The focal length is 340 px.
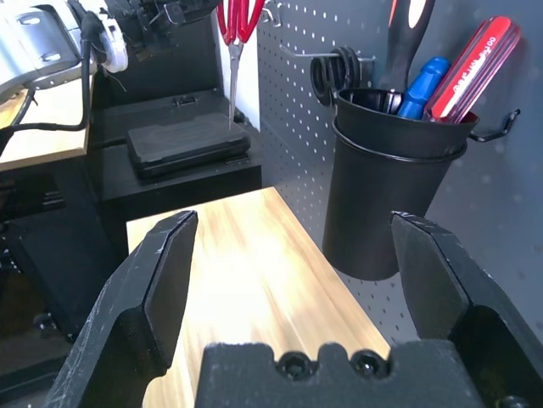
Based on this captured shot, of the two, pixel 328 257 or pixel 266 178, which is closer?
pixel 328 257

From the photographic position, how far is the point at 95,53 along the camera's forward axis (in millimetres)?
256

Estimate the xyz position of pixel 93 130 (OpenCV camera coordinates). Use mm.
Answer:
(-618, -252, 1191)

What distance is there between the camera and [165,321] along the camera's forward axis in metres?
0.09

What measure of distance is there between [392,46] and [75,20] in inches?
8.94

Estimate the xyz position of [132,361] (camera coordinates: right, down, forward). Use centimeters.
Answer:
(-3.3, 3.9, 8.1)

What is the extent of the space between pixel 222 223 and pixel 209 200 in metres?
0.40

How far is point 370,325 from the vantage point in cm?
43.6

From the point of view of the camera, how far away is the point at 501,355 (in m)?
0.07

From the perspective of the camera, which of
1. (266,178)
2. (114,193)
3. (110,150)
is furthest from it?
(110,150)

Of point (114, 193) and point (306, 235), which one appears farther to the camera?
point (114, 193)

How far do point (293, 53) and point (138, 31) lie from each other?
0.25 meters

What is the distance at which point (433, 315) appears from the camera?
93 mm

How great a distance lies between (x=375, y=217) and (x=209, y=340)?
0.30 meters

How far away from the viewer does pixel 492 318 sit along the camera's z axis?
7.6 centimetres

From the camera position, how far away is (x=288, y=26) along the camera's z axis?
0.47 meters

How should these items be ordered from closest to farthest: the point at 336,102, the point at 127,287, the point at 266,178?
the point at 127,287 → the point at 336,102 → the point at 266,178

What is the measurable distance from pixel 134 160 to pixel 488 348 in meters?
0.96

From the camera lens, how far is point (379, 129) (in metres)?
0.18

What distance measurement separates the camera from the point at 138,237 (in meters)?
0.57

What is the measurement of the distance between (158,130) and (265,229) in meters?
0.62

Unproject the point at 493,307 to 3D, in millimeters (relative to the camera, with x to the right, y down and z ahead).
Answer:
(51, 24, 76)
